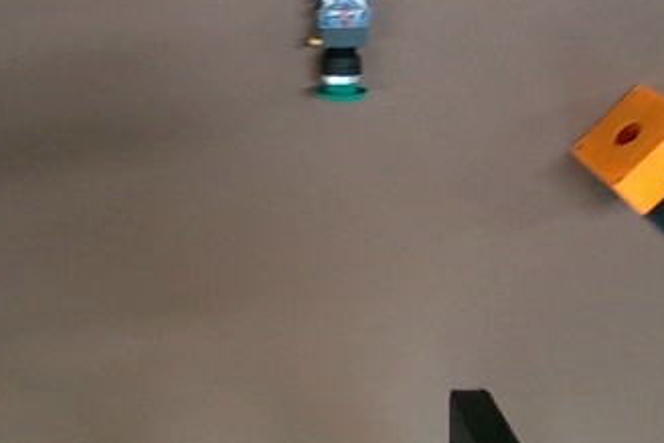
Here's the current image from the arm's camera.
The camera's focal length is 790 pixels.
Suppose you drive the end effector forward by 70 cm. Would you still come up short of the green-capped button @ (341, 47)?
Nope.

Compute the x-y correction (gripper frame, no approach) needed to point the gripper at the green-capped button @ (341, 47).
Right: 6.3 cm, up: 6.6 cm.

